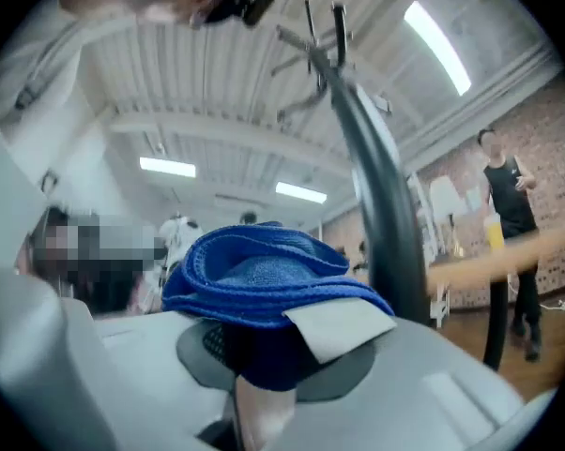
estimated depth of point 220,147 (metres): 2.3
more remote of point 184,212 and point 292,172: point 184,212
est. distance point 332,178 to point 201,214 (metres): 4.0
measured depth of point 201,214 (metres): 4.2
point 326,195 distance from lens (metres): 2.8
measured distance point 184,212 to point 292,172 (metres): 3.6
